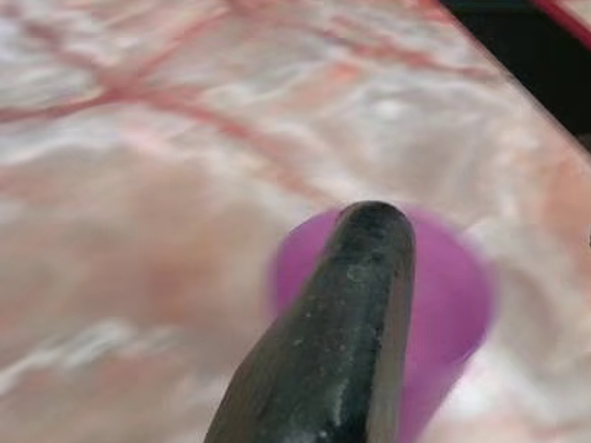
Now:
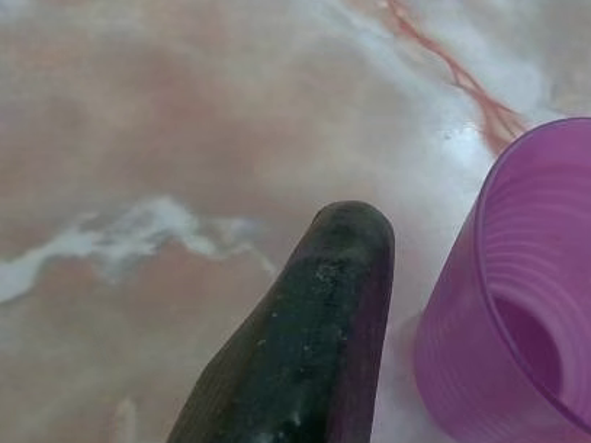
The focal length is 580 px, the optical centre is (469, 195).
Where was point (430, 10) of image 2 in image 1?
[316, 171]
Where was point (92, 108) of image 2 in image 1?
[60, 270]
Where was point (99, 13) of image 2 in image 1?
[68, 209]
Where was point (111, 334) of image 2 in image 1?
[67, 414]
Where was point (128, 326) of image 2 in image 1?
[80, 407]
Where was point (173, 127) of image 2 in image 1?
[119, 274]
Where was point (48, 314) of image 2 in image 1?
[22, 405]
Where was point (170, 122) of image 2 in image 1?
[117, 271]
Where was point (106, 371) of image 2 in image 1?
[62, 438]
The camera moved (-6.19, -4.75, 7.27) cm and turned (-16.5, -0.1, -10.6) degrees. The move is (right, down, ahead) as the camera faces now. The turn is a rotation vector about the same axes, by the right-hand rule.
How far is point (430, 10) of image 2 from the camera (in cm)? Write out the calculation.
Same point in image 1: (316, 171)
Lens distortion: small
Without the rotation = (316, 171) rotated by (16.5, 0.1, 10.6) degrees = (331, -33)
Parallax in x = 331 - 430 = -99 px
Pixels from centre = 331 - 469 = -138 px
Depth = (focal length * move right - pixels from centre * move ahead) / parallax = (580 * (-6.19) - (-138) * 7.27) / (-99) = (-3590.2 - (-1003.26)) / (-99) = -2586.94 / (-99) = 26.1 cm
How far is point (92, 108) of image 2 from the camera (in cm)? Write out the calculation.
Same point in image 1: (60, 270)
Lens distortion: small
Without the rotation = (60, 270) rotated by (16.5, 0.1, 10.6) degrees = (61, 24)
Parallax in y = 24 - 108 = -84 px
Pixels from centre = 24 - 195 = -171 px
Depth = (focal length * move down - pixels from centre * move ahead) / parallax = (580 * (-4.75) - (-171) * 7.27) / (-84) = (-2755 - (-1243.17)) / (-84) = -1511.83 / (-84) = 18.0 cm
